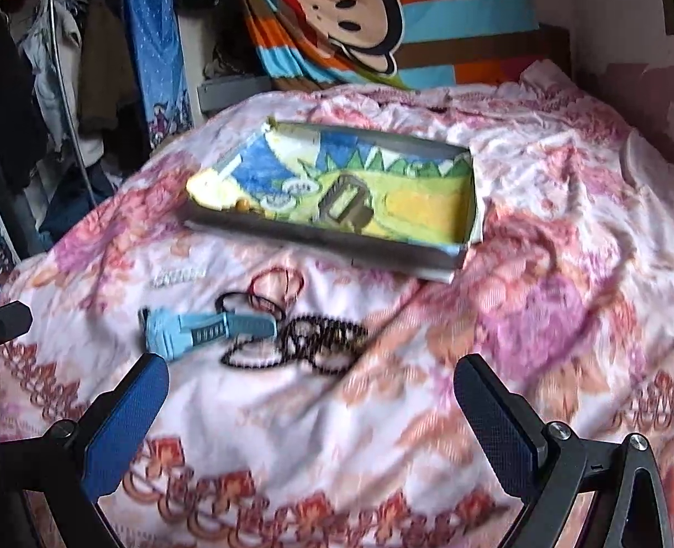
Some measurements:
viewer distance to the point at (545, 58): 46.4 inches
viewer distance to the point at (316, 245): 14.7 inches
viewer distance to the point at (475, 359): 4.0 inches
